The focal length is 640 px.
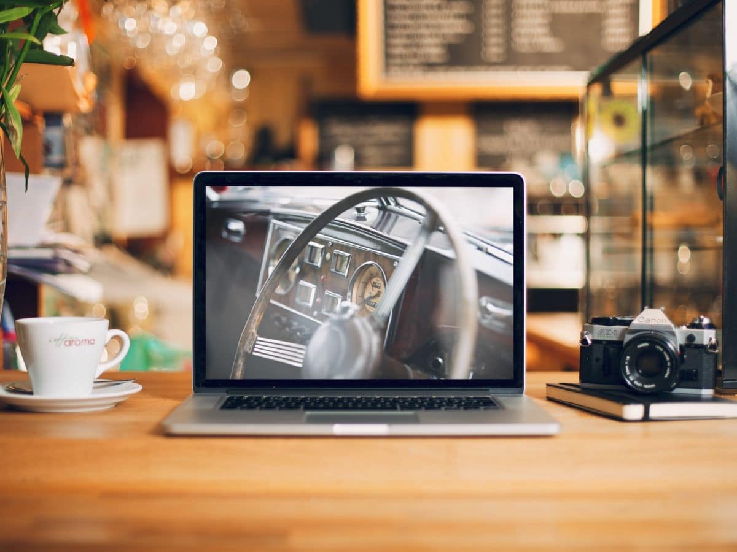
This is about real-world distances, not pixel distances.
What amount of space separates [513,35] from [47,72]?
1.89 m

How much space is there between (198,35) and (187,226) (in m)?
1.61

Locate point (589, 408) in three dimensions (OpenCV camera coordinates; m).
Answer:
(0.25, 0.15, 0.73)

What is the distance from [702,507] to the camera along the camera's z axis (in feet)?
1.53

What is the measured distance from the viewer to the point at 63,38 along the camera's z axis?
1.16m

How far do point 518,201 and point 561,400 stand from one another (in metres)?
0.25

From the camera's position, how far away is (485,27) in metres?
2.51

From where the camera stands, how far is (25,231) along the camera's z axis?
46.6 inches

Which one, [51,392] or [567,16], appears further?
[567,16]

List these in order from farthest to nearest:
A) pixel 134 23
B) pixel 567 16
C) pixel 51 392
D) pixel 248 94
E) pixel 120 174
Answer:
pixel 248 94, pixel 120 174, pixel 567 16, pixel 134 23, pixel 51 392

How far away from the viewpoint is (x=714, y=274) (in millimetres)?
1141

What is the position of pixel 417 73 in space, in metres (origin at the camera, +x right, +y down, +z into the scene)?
(0.19, -0.81, 2.54)

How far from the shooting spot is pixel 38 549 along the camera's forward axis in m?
0.42

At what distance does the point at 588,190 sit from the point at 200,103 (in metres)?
2.36

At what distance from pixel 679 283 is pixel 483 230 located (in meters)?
0.89

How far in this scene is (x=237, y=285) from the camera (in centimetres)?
77

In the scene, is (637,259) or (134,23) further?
(134,23)

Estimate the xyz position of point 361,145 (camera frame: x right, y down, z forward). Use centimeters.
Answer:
(-4, -70, 344)

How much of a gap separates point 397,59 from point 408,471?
225cm

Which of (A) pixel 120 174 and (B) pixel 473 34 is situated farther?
(A) pixel 120 174

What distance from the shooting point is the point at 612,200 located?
165cm

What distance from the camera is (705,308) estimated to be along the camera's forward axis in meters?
1.37

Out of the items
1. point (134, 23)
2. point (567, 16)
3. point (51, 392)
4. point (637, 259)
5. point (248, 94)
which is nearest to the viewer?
point (51, 392)
